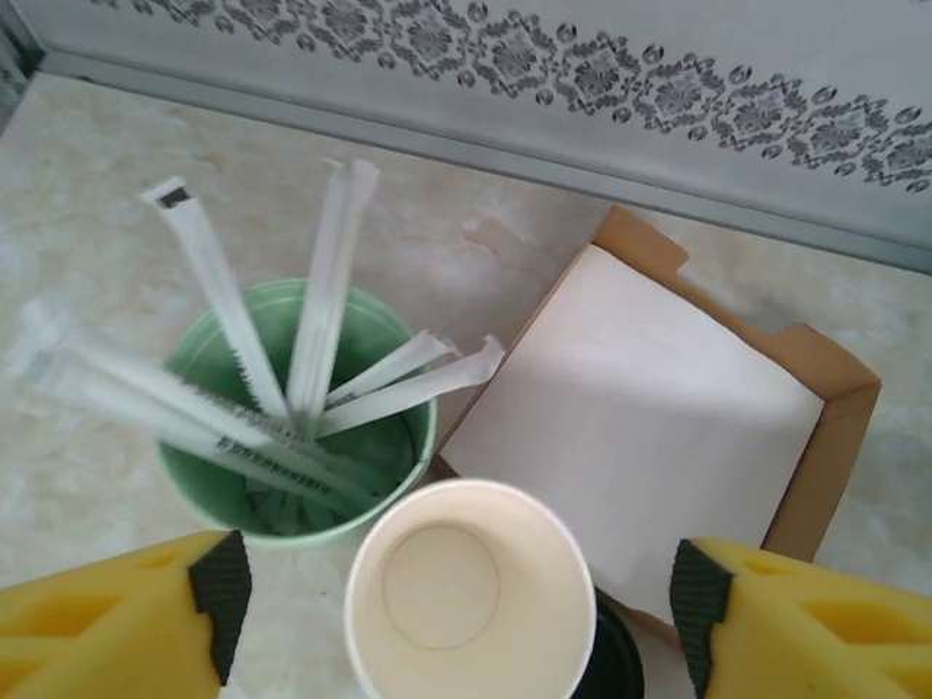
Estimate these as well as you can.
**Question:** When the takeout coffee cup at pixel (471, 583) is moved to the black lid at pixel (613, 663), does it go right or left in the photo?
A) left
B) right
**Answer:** B) right

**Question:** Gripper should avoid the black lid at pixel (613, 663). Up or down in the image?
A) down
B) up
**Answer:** B) up

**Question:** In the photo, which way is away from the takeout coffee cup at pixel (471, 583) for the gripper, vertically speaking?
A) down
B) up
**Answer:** B) up

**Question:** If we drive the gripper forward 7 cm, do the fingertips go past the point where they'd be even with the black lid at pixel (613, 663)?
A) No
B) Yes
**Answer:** A) No

